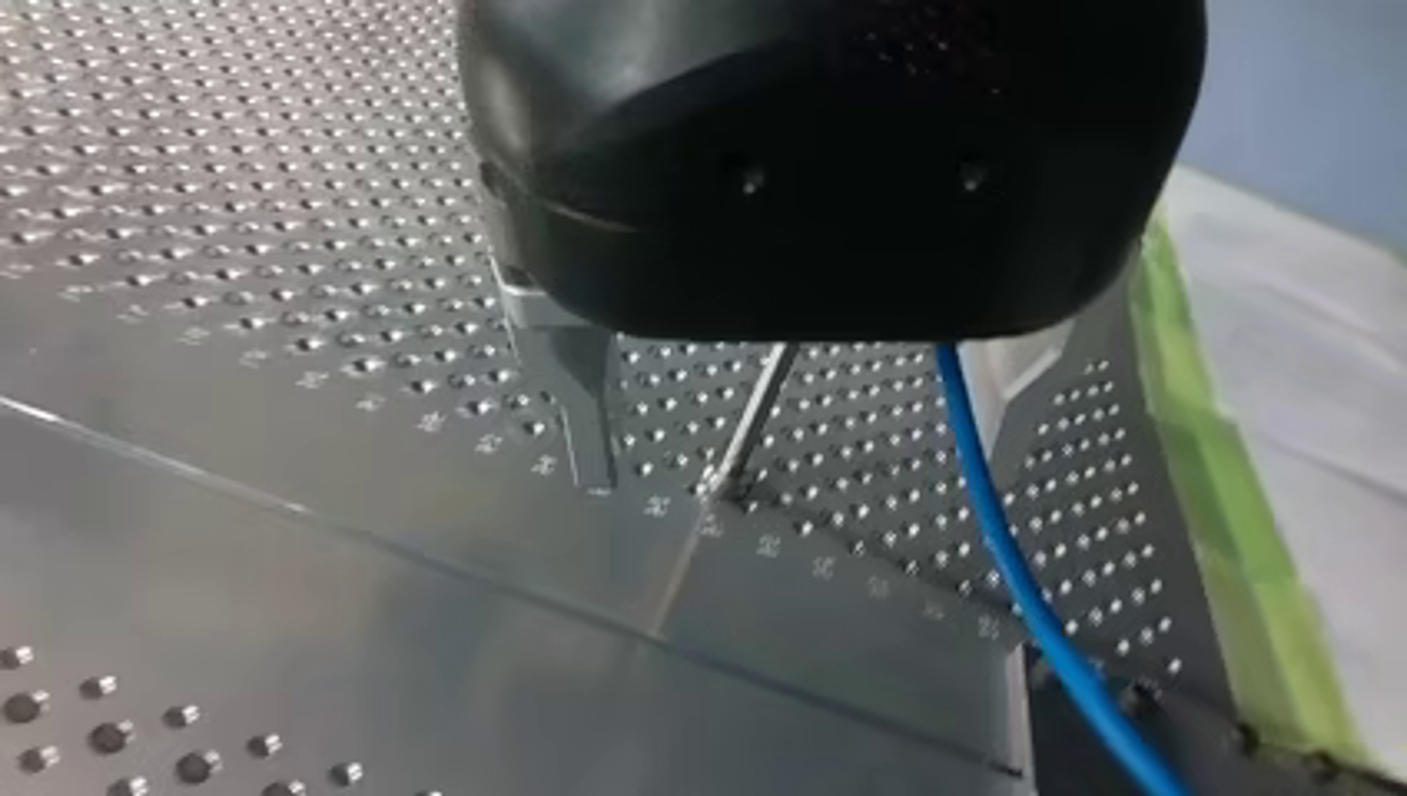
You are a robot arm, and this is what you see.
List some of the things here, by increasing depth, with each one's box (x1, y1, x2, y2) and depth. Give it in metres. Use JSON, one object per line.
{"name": "thin metal rod", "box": [710, 342, 800, 498], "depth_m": 0.322}
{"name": "green tape strip", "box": [1132, 222, 1370, 766], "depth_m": 0.372}

